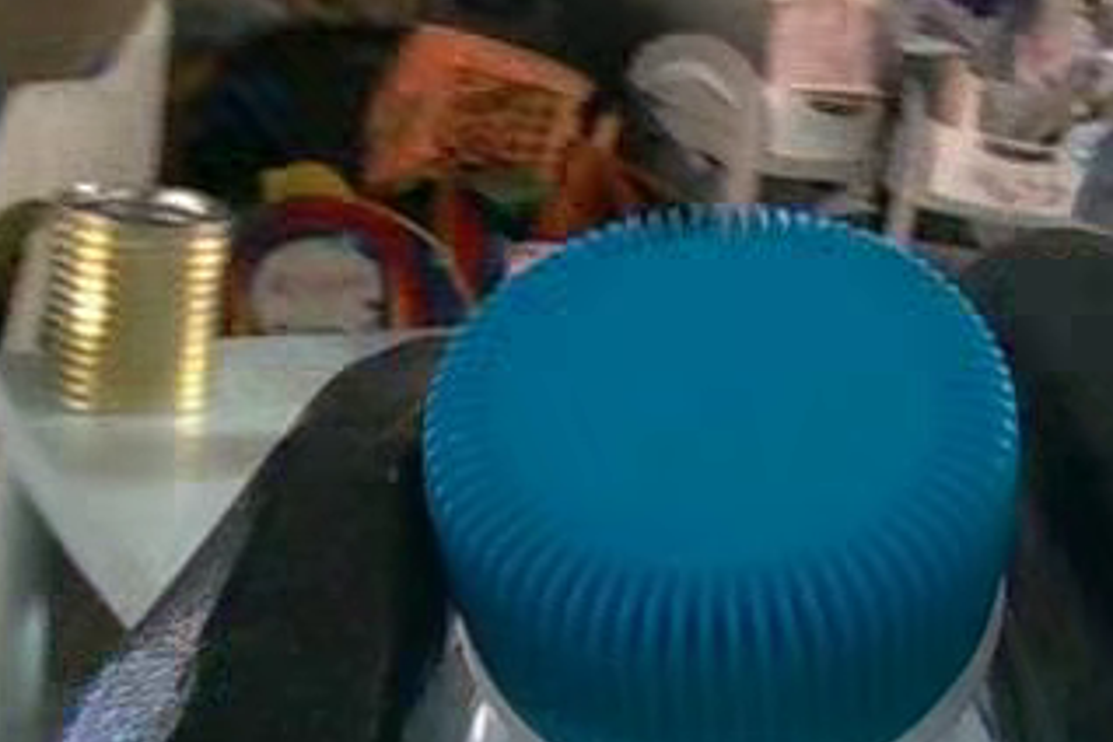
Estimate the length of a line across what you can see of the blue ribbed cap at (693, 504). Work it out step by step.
True size ≈ 2.9 cm
Edge pixels: (432, 504), (1013, 504)
Apparent size = 1013 - 432 = 581 px
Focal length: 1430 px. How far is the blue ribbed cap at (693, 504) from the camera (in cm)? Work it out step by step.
Depth = focal length * true size / apparent size = 1430 * 2.9 / 581 = 7.1 cm
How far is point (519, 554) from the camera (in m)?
0.069
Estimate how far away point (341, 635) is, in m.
0.062
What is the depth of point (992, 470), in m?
0.070
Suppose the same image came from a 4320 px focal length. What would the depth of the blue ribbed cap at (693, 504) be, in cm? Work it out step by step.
Depth = focal length * true size / apparent size = 4320 * 2.9 / 581 = 21.6 cm
